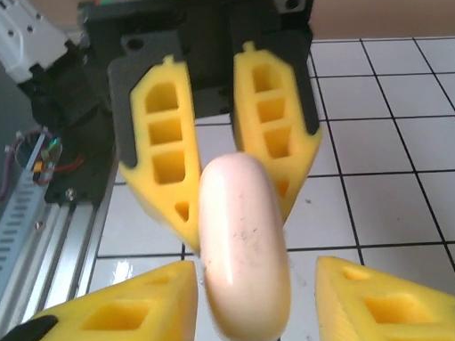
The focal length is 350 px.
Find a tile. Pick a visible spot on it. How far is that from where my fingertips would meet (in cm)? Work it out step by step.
Where the fingertips would meet: at (255, 277), depth ≈ 9.3 cm
Tile: at (388, 207), depth ≈ 43.4 cm
Forward = object depth - fingertip depth = 43.4 - 9.3 = 34.1 cm
Right of the fingertips ≈ 17.3 cm
Down from the fingertips ≈ 3.9 cm
Distance = √(forward² + right² + down²) = √(34.1² + 17.3² + 3.9²) = 38.4 cm
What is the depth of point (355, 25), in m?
0.71
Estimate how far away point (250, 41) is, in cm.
12.5
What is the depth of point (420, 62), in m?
0.61
